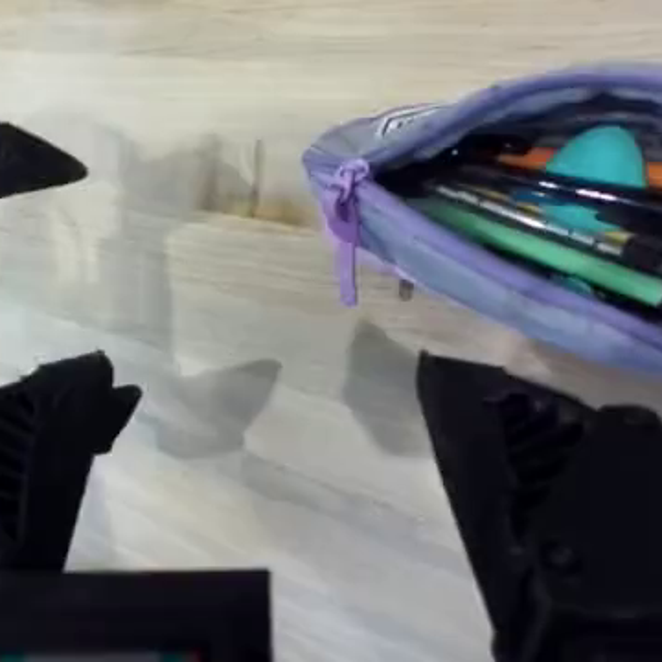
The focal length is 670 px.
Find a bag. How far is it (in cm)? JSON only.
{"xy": [585, 203], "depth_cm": 27.6}
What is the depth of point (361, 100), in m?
0.364
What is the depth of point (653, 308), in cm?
27.1
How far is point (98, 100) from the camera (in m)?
0.456
